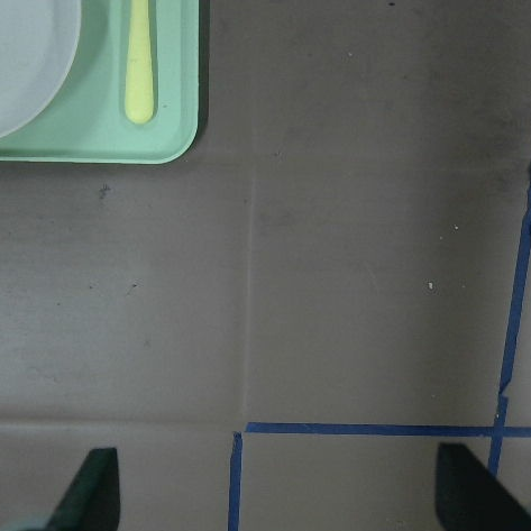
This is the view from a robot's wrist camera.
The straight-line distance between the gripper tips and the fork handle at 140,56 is 34.1 cm.
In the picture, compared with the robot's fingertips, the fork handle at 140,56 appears higher.
